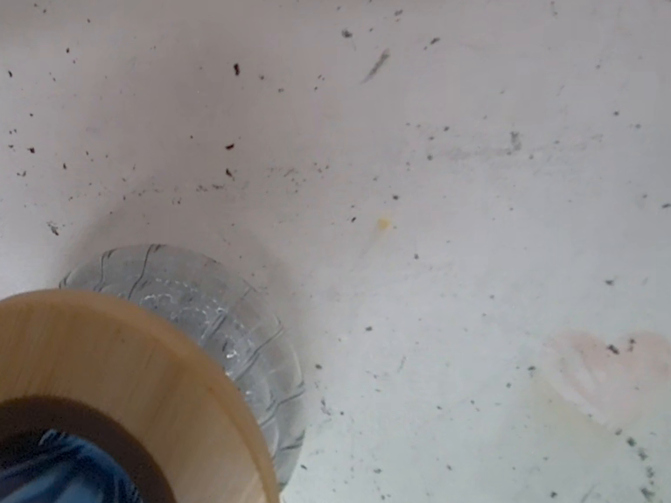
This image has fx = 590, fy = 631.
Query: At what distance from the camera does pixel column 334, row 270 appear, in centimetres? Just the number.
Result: 22.5
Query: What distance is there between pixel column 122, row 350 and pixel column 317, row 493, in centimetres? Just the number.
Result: 14.8
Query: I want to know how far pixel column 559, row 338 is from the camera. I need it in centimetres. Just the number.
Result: 23.1
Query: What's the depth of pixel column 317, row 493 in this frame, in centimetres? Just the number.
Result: 24.0
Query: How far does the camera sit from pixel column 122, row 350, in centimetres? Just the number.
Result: 11.6
